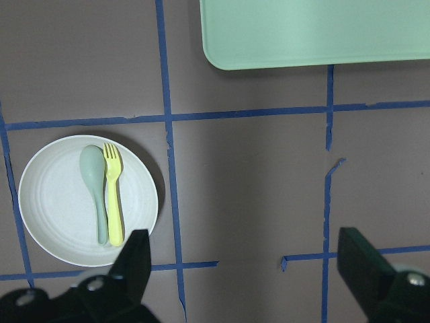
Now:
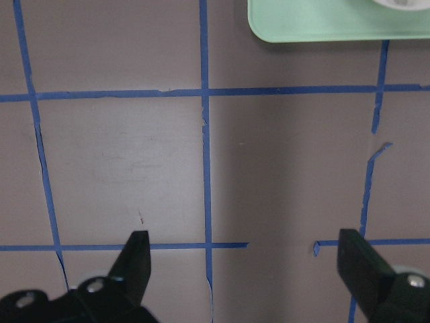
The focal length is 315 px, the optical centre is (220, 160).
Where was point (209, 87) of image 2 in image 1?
[172, 112]
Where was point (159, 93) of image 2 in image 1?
[124, 120]
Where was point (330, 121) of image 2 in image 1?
[287, 140]
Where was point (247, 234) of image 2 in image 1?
[216, 252]
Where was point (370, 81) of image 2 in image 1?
[320, 102]
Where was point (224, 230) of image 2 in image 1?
[194, 250]
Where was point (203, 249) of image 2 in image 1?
[175, 270]
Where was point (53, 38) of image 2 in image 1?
[22, 73]
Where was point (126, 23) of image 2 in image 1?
[91, 57]
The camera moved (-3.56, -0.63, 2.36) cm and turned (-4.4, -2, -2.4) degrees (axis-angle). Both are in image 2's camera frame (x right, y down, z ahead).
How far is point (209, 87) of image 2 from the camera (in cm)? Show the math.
Match in image 1: (172, 112)
Lens distortion: small
Without the rotation = (172, 112) rotated by (4.4, 2, 2.4) degrees = (185, 85)
Shift in x = 185 - 209 = -24 px
Pixels from centre = 185 - 220 = -35 px
Depth = (focal length * move right - pixels from centre * move ahead) / shift = (315 * (-3.56) - (-35) * 2.36) / (-24) = (-1121.4 - (-82.6)) / (-24) = -1038.8 / (-24) = 43.3 cm
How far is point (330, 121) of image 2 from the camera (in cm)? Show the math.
Match in image 1: (287, 140)
Lens distortion: small
Without the rotation = (287, 140) rotated by (4.4, 2, 2.4) degrees = (300, 118)
Shift in x = 300 - 330 = -30 px
Pixels from centre = 300 - 220 = 80 px
Depth = (focal length * move right - pixels from centre * move ahead) / shift = (315 * (-3.56) - 80 * 2.36) / (-30) = (-1121.4 - 188.8) / (-30) = -1310.2 / (-30) = 43.7 cm
